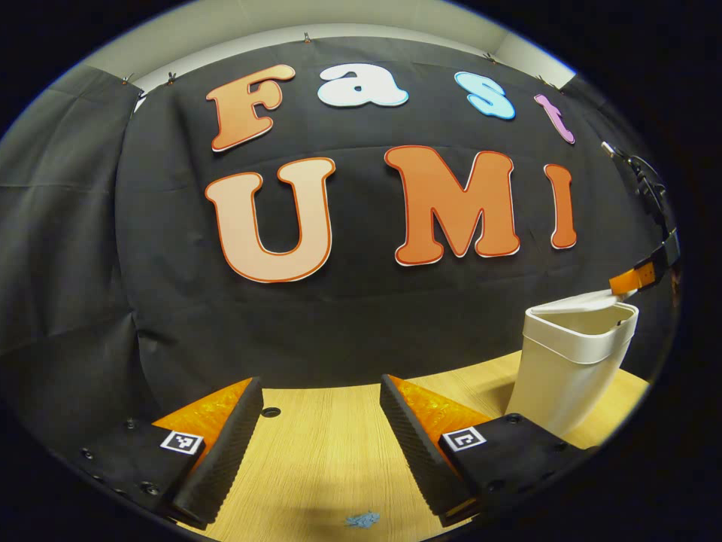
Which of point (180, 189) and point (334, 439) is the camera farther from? point (180, 189)
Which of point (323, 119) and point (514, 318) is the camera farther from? point (514, 318)
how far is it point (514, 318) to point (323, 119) 72.8 centimetres
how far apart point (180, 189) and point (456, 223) 64.2 centimetres
